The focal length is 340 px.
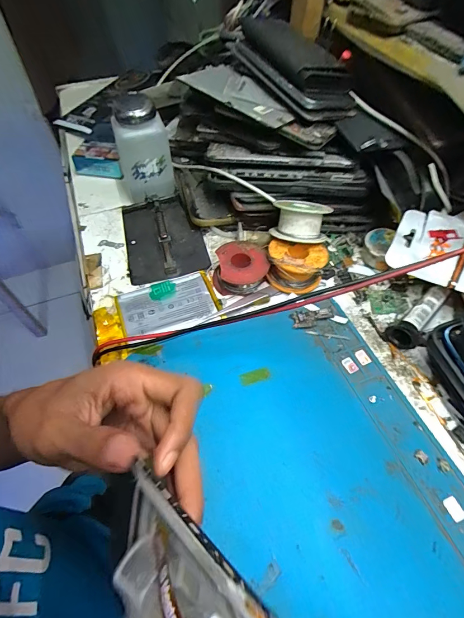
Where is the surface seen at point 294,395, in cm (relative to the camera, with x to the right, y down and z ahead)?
(4.7, 6.6, 26.2)

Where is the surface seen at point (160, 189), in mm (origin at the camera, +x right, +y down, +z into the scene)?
(-81, -136, 393)

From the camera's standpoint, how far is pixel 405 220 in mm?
318

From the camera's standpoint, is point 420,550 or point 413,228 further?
point 413,228

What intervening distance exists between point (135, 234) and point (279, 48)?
23.8cm

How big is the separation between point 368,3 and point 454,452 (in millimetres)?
386

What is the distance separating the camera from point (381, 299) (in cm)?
31.7

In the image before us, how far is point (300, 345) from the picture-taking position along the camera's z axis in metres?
0.29

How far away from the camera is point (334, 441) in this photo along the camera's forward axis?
24.4cm

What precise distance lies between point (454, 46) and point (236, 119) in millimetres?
197

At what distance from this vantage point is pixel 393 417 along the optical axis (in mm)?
254

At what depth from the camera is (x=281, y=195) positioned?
345 mm

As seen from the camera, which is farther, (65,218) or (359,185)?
(65,218)

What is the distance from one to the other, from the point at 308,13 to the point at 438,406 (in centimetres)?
40.3

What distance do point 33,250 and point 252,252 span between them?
1.56 metres

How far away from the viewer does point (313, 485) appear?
22.8 cm

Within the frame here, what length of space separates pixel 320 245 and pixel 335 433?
0.544ft

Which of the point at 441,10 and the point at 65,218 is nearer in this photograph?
the point at 441,10

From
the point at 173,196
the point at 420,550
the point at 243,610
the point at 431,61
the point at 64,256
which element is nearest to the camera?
the point at 243,610

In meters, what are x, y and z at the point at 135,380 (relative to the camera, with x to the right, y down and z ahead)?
(-0.051, 0.038, 0.181)

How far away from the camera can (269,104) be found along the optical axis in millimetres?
344

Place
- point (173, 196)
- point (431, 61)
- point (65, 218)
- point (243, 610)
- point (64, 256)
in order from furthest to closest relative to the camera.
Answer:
point (64, 256) > point (65, 218) > point (173, 196) > point (431, 61) > point (243, 610)

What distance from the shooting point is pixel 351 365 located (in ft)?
0.92
